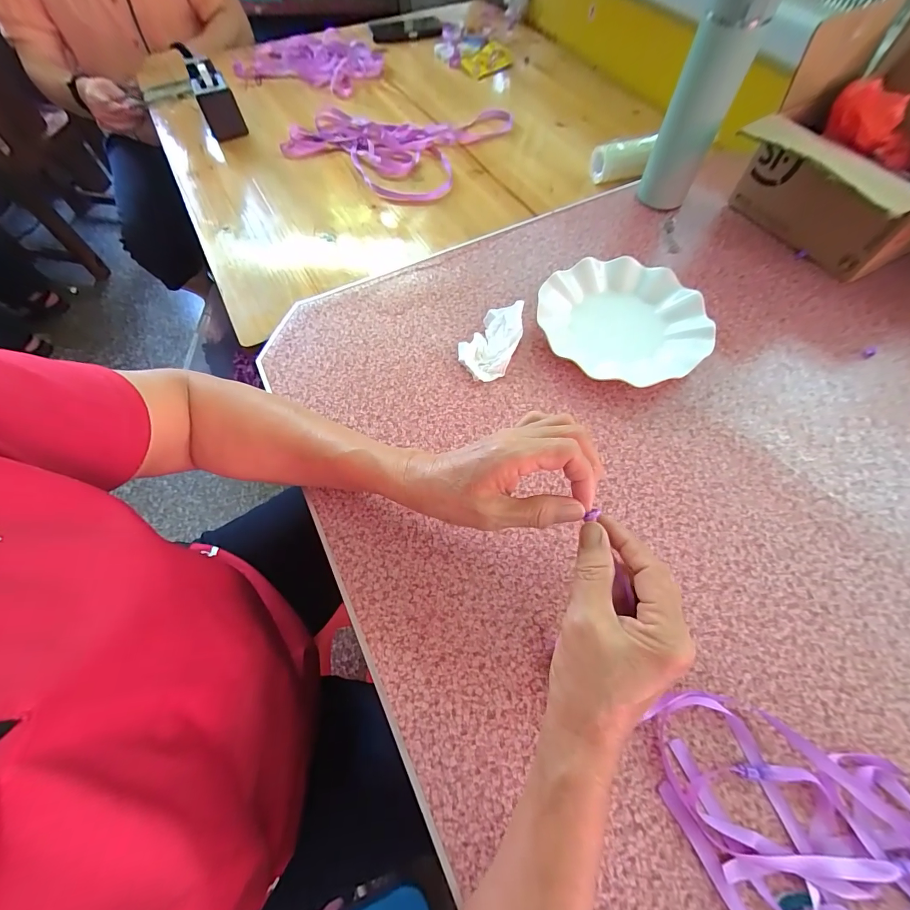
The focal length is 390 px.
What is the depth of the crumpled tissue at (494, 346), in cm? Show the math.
Opposite edges: (524, 301), (463, 365)
Actual span ≈ 10.0 cm
Span in the image = √((524 - 463)² + (365 - 301)²) = 88 px
Depth = focal length × actual span / span in the image = 390 × 10.0 / 88 = 44.3 cm
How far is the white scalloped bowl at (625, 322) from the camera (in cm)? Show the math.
Opposite edges: (537, 324), (715, 324)
Actual span ≈ 20.5 cm
Span in the image = 715 - 537 = 178 px
Depth = focal length × actual span / span in the image = 390 × 20.5 / 178 = 44.9 cm
